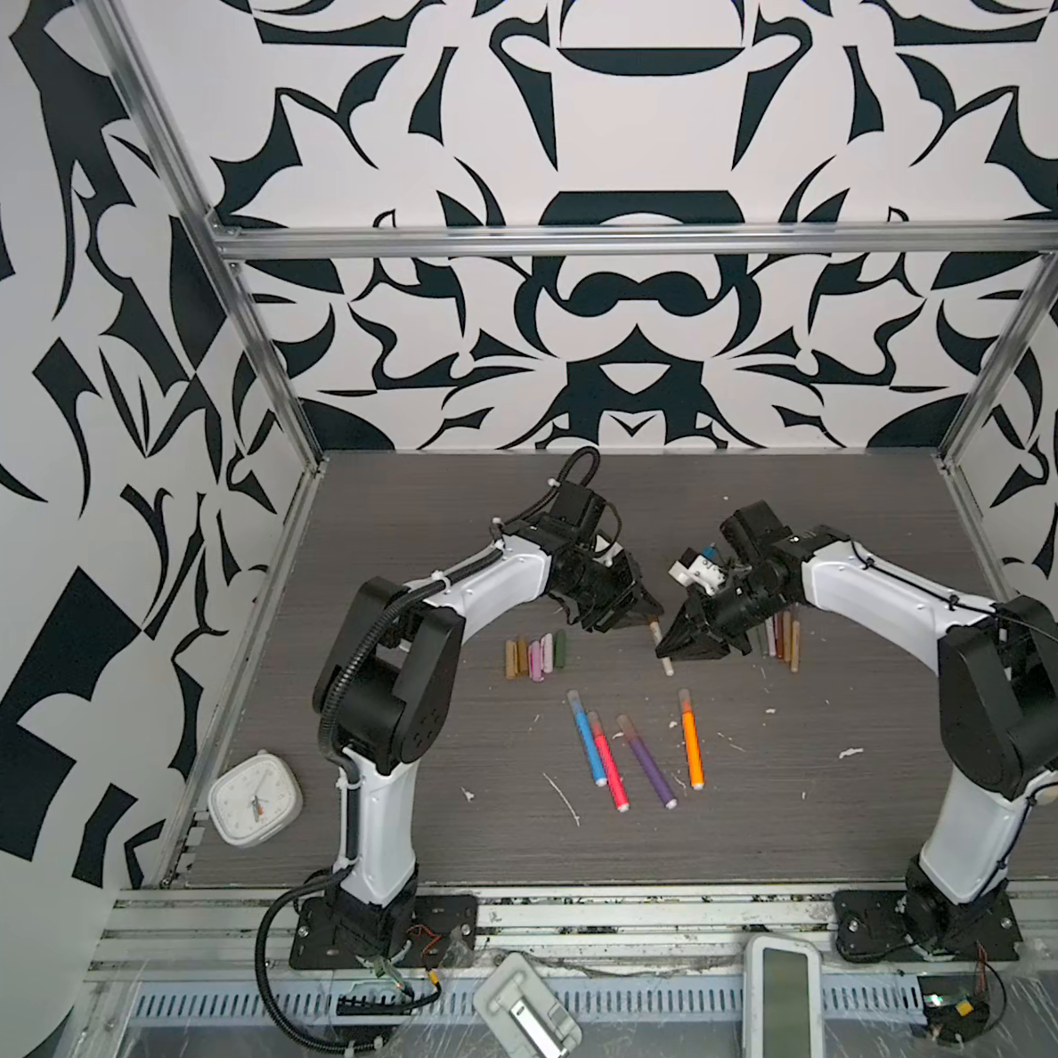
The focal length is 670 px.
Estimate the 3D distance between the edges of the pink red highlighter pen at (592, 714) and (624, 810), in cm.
12.4
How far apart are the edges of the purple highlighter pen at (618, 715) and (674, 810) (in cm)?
13.6
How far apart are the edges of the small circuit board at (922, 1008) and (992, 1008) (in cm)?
7.1
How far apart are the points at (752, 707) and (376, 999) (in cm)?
55.9
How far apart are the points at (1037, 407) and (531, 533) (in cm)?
83.3
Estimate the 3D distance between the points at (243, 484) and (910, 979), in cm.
110.8
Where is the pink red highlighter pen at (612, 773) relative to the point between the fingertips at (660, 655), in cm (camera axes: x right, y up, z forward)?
-6.1, -15.1, 0.1
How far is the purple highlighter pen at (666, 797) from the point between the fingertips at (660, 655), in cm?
17.6
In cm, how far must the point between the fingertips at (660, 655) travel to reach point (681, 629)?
4.5
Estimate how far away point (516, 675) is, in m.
0.952
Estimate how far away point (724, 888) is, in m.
0.784
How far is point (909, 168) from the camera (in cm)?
89.2
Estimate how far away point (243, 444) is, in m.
1.061
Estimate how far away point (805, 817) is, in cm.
83.4
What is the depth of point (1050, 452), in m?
1.004
